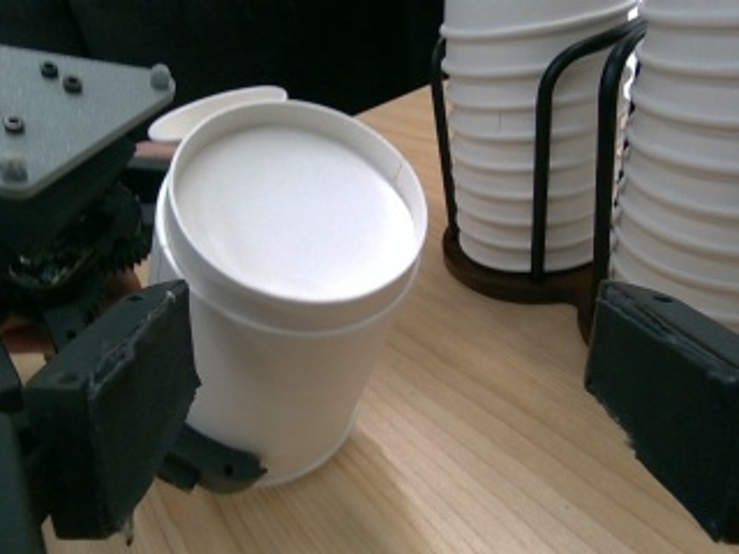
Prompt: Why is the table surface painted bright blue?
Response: The table isn't blue; it has a light tan wood-grain surface.

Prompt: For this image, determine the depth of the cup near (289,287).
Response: approximately 0.120 m

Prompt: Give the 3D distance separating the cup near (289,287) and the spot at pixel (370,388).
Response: approximately 0.137 m

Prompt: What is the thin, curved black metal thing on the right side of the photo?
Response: It's the wire frame of a holder that keeps stacks of white cups upright.

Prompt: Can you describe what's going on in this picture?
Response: A white cup stands in the middle of a light wood table, with dark gripper jaws on either side and another black and grey mechanical part reaching in from the left. Behind it to the right, stacks of white cups sit in a black wire holder with a dark base. The background at the top left is very dark.

